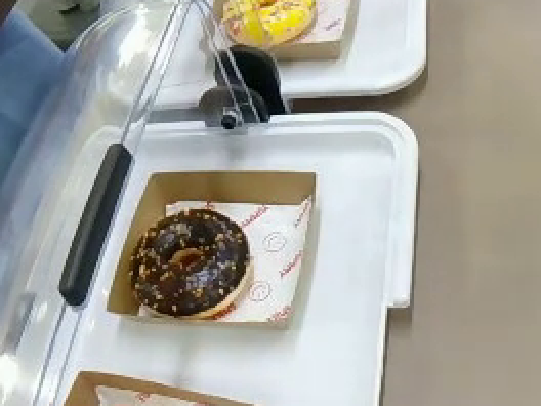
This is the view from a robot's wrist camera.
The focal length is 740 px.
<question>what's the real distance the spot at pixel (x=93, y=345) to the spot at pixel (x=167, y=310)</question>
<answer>I'd say 7.5 cm.</answer>
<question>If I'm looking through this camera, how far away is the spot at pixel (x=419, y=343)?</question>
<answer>It's about 50.1 cm away.</answer>
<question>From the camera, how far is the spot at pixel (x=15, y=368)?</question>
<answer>Roughly 33.5 cm.</answer>
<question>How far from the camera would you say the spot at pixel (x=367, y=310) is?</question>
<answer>52.0 cm or so.</answer>
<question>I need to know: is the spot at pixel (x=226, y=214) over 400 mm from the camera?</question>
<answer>yes</answer>
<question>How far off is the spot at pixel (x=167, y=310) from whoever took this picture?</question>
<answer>The depth is 53.0 cm.</answer>
